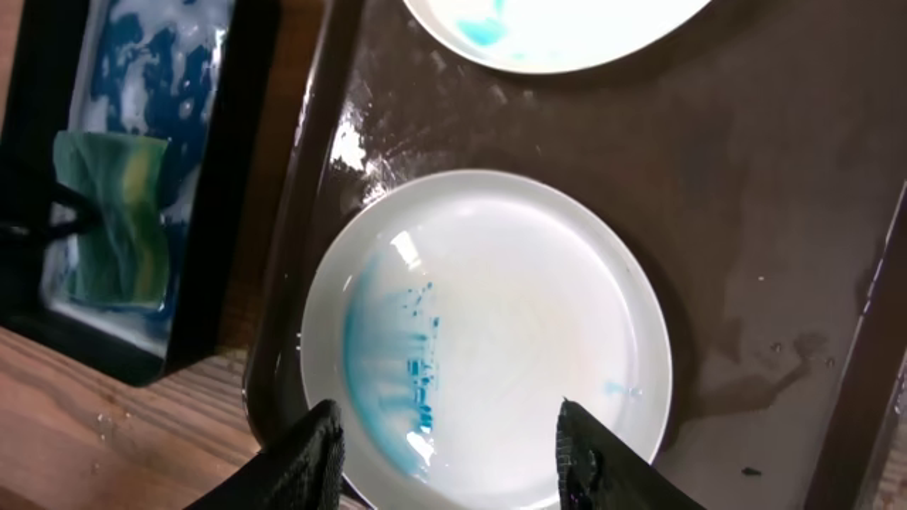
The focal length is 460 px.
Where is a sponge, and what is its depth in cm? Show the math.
Pixel: (121, 213)
Edge pixels: (110, 134), (114, 307)
Span in pixels = sqrt((114 - 110)^2 + (307 - 134)^2) = 173 px
Actual span ≈ 11.2 cm
Depth = focal length * actual span / span in pixels = 460 * 11.2 / 173 = 29.8 cm
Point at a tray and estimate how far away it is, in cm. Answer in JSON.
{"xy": [767, 213], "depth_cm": 20.1}
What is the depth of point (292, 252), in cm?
27.8
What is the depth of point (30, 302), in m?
0.34
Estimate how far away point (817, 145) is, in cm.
19.6
